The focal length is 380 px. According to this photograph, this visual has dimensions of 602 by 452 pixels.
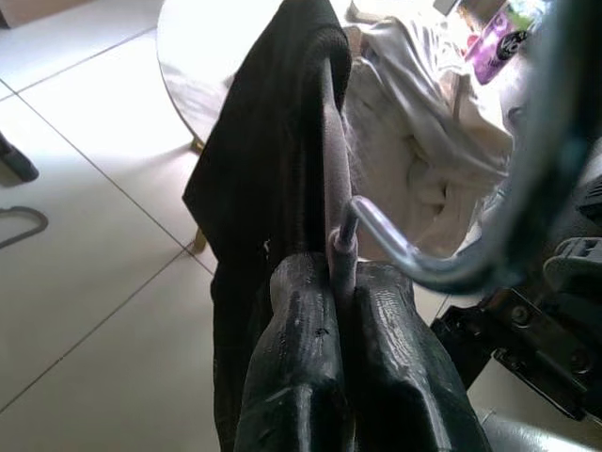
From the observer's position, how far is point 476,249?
6.8 centimetres

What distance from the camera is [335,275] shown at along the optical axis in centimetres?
7.7

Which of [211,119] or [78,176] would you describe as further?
[78,176]

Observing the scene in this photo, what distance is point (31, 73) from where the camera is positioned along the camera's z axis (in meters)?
0.885

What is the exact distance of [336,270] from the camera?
0.077 metres

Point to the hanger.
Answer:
(331,169)

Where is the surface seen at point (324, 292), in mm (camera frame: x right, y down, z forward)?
(4, 12, 73)

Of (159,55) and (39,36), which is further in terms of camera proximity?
(39,36)

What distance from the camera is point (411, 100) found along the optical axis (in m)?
0.441

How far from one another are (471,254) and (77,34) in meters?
1.185

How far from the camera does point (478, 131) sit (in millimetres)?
429

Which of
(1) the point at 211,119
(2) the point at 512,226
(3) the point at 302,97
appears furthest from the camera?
(1) the point at 211,119

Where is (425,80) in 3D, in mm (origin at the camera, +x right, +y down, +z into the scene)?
(144, -171, 436)

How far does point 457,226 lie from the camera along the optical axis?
0.534 meters

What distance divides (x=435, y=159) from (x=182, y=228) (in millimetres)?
607

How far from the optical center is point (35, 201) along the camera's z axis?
79.1 cm

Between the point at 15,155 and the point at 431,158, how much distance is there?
0.808m

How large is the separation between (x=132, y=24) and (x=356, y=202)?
1.190 m
